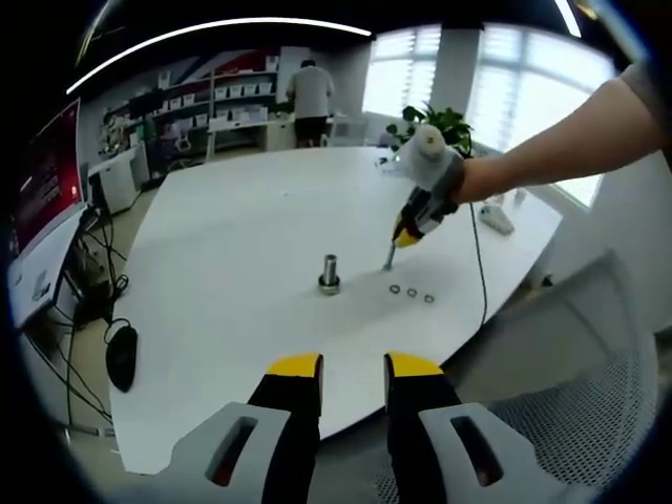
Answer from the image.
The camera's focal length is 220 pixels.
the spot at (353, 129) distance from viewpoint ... 2.33 m
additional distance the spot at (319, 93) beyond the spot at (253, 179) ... 1.40 m
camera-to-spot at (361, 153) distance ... 1.14 m
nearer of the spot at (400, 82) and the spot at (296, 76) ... the spot at (296, 76)
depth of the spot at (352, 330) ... 0.31 m
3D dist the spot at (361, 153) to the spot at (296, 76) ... 1.94 m
